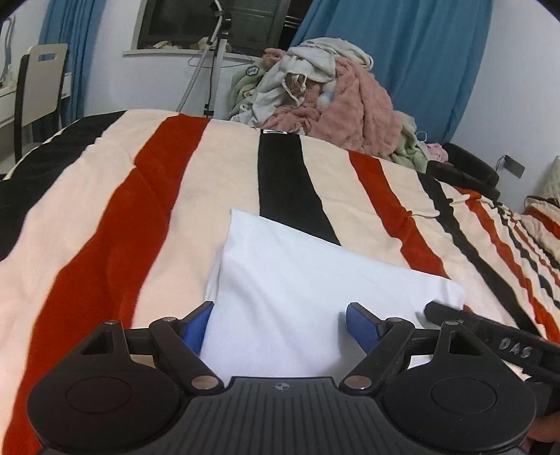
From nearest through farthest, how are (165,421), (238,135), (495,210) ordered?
(165,421) → (238,135) → (495,210)

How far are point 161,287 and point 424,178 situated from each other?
27.05 inches

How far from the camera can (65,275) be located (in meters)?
0.167

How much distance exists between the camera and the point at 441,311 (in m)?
0.194

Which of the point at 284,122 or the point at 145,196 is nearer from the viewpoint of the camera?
the point at 145,196

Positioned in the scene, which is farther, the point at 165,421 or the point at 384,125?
the point at 384,125

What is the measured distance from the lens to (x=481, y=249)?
0.467 metres

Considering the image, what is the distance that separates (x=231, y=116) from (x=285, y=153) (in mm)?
1043

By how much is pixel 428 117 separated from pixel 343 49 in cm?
101.4

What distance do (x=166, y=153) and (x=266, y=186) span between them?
0.581 feet

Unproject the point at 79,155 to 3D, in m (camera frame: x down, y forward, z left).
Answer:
(-0.138, 0.298, 0.307)

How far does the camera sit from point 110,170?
29.7cm

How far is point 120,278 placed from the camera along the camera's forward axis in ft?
0.618

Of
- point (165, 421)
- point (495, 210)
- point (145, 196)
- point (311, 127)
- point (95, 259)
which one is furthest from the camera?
point (311, 127)

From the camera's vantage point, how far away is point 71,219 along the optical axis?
219mm

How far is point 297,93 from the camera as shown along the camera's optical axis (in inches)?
41.38

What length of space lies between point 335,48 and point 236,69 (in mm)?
591

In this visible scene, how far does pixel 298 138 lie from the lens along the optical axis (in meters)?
0.572

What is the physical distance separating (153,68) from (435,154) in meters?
1.866

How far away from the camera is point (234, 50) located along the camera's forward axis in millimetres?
1325

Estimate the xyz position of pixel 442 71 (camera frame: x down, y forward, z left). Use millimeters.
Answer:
(-1317, 1372, -1227)

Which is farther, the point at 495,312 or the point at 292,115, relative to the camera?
the point at 292,115

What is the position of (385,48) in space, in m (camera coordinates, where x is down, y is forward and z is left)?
(-1.323, 1.287, -0.708)
